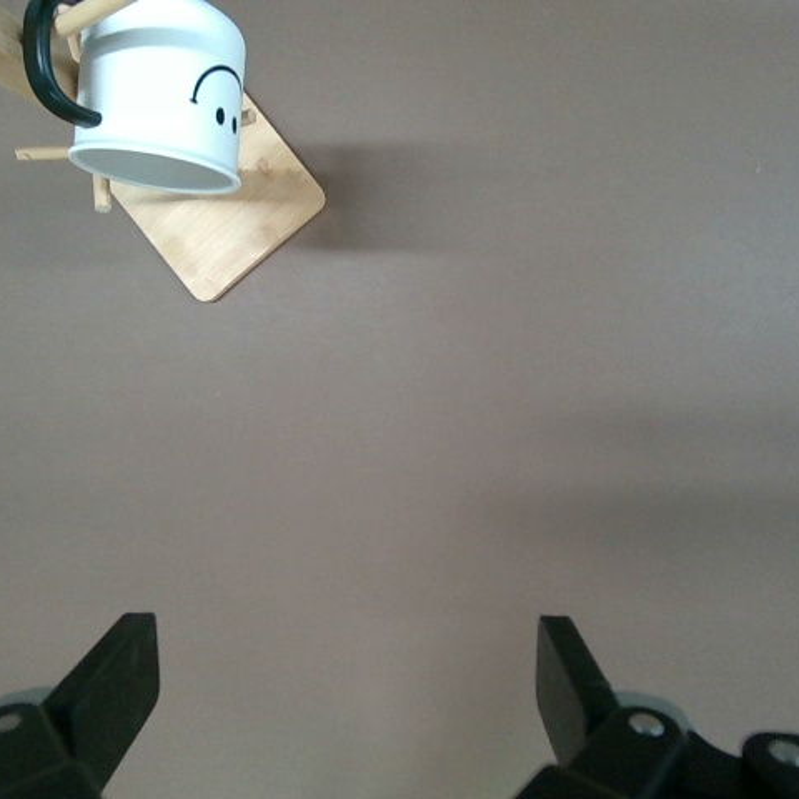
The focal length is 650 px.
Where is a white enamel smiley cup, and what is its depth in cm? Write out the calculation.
Pixel: (155, 112)
Edges: (39, 97), (242, 97)
Size in pixels = 242 − 39 = 203 px
True size ≈ 10.2 cm
Distance from the camera = focal length × true size / size in pixels = 650 × 10.2 / 203 = 32.7 cm
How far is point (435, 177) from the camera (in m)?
0.604
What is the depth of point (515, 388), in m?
0.617
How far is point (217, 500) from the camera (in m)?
0.656
